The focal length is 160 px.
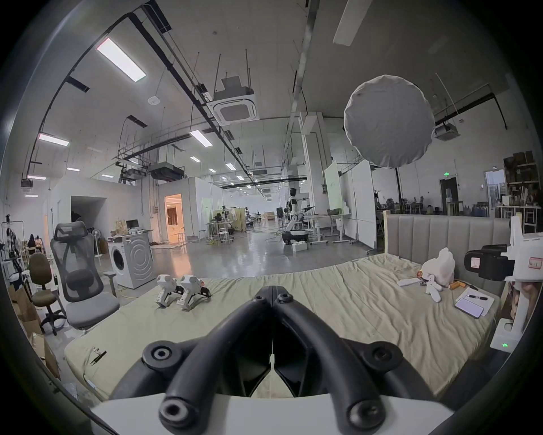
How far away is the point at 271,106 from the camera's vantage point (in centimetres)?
537.0

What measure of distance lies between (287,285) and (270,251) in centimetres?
314.5

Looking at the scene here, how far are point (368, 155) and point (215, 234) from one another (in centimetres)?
649.5

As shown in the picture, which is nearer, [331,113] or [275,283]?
[275,283]

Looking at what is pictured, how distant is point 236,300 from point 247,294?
96 mm

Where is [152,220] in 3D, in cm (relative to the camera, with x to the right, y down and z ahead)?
(-561.8, 14.0, 621.5)

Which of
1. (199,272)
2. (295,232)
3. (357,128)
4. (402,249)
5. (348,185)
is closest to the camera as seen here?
(402,249)

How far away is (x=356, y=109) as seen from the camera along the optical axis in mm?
971

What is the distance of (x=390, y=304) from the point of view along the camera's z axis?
541 millimetres

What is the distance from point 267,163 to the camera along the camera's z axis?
828.1cm

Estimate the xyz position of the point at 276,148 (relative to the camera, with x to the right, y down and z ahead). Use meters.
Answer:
(0.235, -3.752, 8.186)

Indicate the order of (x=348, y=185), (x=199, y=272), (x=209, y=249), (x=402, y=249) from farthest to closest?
(x=209, y=249), (x=348, y=185), (x=199, y=272), (x=402, y=249)

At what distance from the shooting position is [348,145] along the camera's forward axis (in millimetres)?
6781

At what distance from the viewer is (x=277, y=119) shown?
6219 mm

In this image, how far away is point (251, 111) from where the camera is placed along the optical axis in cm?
311.6

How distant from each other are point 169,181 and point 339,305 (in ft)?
28.184

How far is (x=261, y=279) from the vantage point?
1111 millimetres

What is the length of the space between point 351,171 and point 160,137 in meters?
7.763

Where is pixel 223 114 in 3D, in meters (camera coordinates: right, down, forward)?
(-1.090, -2.332, 3.040)

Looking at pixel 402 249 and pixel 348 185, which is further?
pixel 348 185

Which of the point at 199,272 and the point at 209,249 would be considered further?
the point at 209,249

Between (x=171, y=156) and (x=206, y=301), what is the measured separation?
25.842 ft

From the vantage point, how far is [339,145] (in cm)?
675.9
